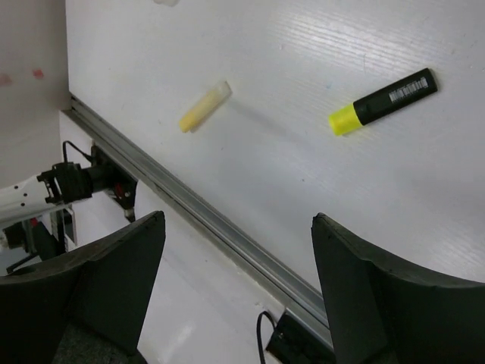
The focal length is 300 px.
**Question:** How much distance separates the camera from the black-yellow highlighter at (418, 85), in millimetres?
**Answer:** About 270mm

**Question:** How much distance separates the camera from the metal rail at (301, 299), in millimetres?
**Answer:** About 444mm

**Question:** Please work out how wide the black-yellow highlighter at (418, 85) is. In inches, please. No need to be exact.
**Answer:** About 1in

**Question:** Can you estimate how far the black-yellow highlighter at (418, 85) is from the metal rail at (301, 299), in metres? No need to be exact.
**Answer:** About 0.33m

